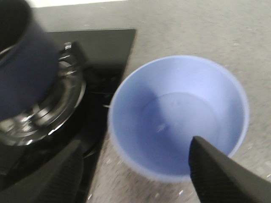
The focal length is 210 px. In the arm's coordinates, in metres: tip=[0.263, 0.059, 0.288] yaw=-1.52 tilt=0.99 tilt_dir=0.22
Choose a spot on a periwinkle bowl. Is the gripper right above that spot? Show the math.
Periwinkle bowl: at (177, 114)
Going straight down, the gripper lands at: (172, 199)
Gap right in the picture ≈ 0.022 m
Gap up in the picture ≈ 0.104 m
Picture right, in the arm's axes = (cos(yaw), sin(yaw)) = (cos(-1.52), sin(-1.52)) = (0.051, -0.999)
Picture up, in the arm's axes = (-sin(yaw), cos(yaw)) = (0.999, 0.051)
Move = gap right · picture right + gap up · picture up = 0.022 · (0.051, -0.999) + 0.104 · (0.999, 0.051) = (0.105, -0.017) m
New position = tip + move = (0.263, 0.059) + (0.105, -0.017) = (0.368, 0.042) m
Distance to move = √(0.105² + (-0.017)²) = 0.106 m
Lined up (within 0.02 m)? 0.106 ≥ 0.02, so no
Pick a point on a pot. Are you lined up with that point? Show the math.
Pot: at (21, 68)
Going straight down, the gripper lands at: (172, 199)
Gap right in the picture ≈ -0.148 m
Gap up in the picture ≈ 0.132 m
Picture right, in the arm's axes = (cos(yaw), sin(yaw)) = (cos(-1.52), sin(-1.52)) = (0.051, -0.999)
Picture up, in the arm's axes = (-sin(yaw), cos(yaw)) = (0.999, 0.051)
Move = gap right · picture right + gap up · picture up = -0.148 · (0.051, -0.999) + 0.132 · (0.999, 0.051) = (0.124, 0.155) m
New position = tip + move = (0.263, 0.059) + (0.124, 0.155) = (0.387, 0.214) m
Distance to move = √(0.124² + 0.155²) = 0.198 m
Lined up (within 0.02 m)? 0.198 ≥ 0.02, so no
